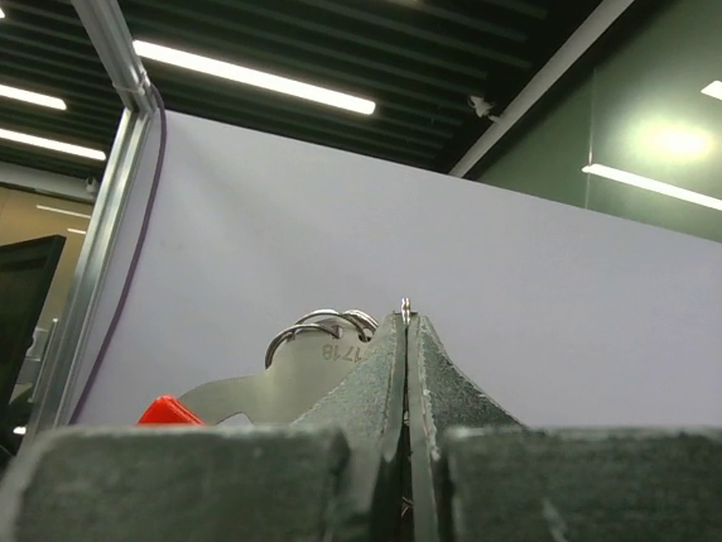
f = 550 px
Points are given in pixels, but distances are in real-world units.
How far do you reckon pixel (633, 250) is from pixel (70, 109)?

11.4 feet

Identify whichever of pixel (70, 109) and pixel (568, 190) lies farther from the camera.

Pixel (70, 109)

Quick one: pixel (611, 196) or pixel (633, 250), which is farther out from the camera?

Pixel (611, 196)

distance camera pixel (462, 152)

9.4 feet

Who's closer to the camera, pixel (184, 8) or pixel (48, 63)?

Pixel (184, 8)

How much distance lies between pixel (611, 196) and pixel (48, 63), point to point?

9.4 feet

